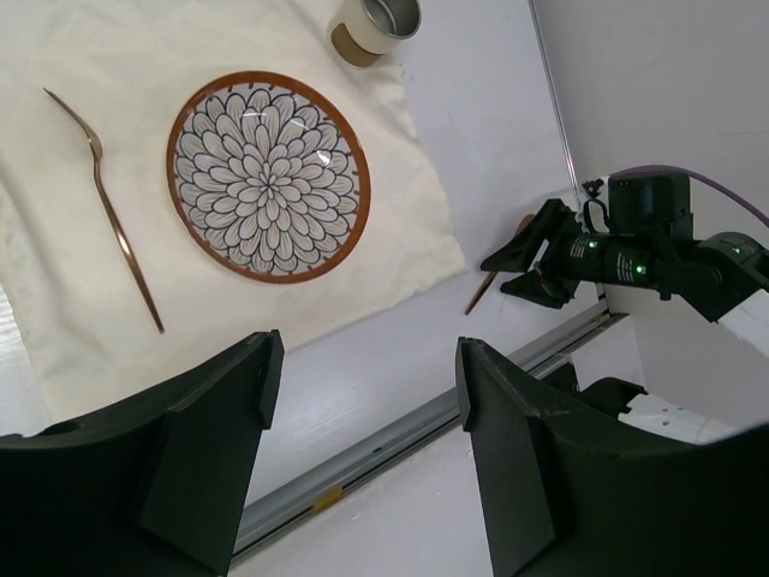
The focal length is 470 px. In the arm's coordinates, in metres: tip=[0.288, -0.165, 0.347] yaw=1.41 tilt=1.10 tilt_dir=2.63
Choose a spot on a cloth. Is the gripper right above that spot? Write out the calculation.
Cloth: pixel (121, 60)
Where the gripper would land: (172, 344)
Error right in the picture ≈ -0.057 m
Error up in the picture ≈ 0.248 m
Picture right, in the arm's axes = (cos(yaw), sin(yaw)) = (cos(1.41), sin(1.41)) = (0.160, 0.987)
Picture up, in the arm's axes = (-sin(yaw), cos(yaw)) = (-0.987, 0.160)
Move = error right × picture right + error up × picture up = -0.057 × (0.160, 0.987) + 0.248 × (-0.987, 0.160) = (-0.254, -0.017) m
New position = tip + move = (0.288, -0.165) + (-0.254, -0.017) = (0.034, -0.182) m
Distance to move = √((-0.254)² + (-0.017)²) = 0.255 m
Lined up (within 0.02 m)? 0.255 ≥ 0.02, so no
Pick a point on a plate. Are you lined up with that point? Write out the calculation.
Plate: pixel (268, 168)
Where the gripper would land: (172, 344)
Error right in the picture ≈ 0.079 m
Error up in the picture ≈ 0.178 m
Picture right, in the arm's axes = (cos(yaw), sin(yaw)) = (cos(1.41), sin(1.41)) = (0.160, 0.987)
Picture up, in the arm's axes = (-sin(yaw), cos(yaw)) = (-0.987, 0.160)
Move = error right × picture right + error up × picture up = 0.079 × (0.160, 0.987) + 0.178 × (-0.987, 0.160) = (-0.163, 0.106) m
New position = tip + move = (0.288, -0.165) + (-0.163, 0.106) = (0.125, -0.059) m
Distance to move = √((-0.163)² + 0.106²) = 0.194 m
Lined up (within 0.02 m)? 0.194 ≥ 0.02, so no
